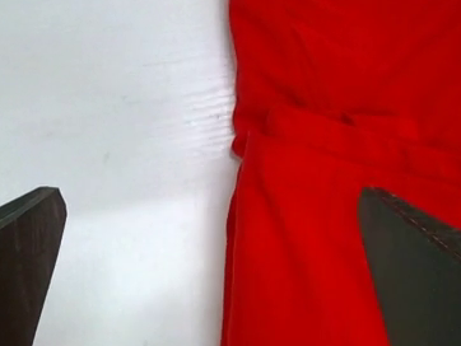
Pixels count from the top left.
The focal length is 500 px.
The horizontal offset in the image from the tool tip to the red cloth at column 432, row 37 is 12.1 cm right.
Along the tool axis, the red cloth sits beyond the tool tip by 13.8 cm.
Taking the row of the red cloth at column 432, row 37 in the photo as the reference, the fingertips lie below it.
